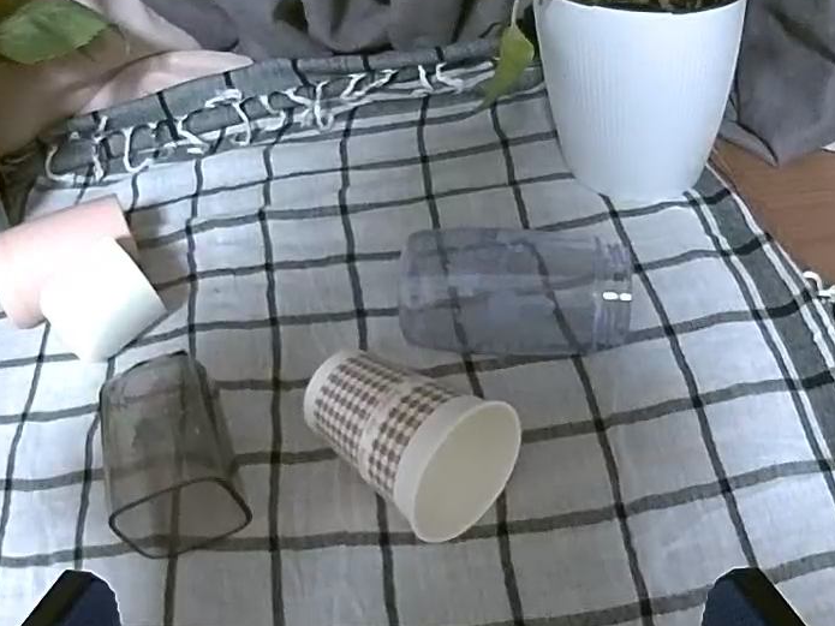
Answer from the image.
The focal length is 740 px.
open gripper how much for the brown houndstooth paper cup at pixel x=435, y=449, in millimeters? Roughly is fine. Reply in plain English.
In reality, the brown houndstooth paper cup at pixel x=435, y=449 is 57 mm wide.
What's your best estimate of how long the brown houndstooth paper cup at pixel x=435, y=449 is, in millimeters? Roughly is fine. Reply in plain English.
The real-world length of the brown houndstooth paper cup at pixel x=435, y=449 comes to approximately 105 mm.
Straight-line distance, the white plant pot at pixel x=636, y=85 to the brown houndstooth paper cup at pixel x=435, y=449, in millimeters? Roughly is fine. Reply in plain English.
As the crow flies, the white plant pot at pixel x=636, y=85 to the brown houndstooth paper cup at pixel x=435, y=449 is 257 mm.
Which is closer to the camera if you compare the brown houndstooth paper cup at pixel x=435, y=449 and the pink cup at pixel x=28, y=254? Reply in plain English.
Comparing how far the brown houndstooth paper cup at pixel x=435, y=449 and the pink cup at pixel x=28, y=254 are from the camera, the nearer is the brown houndstooth paper cup.
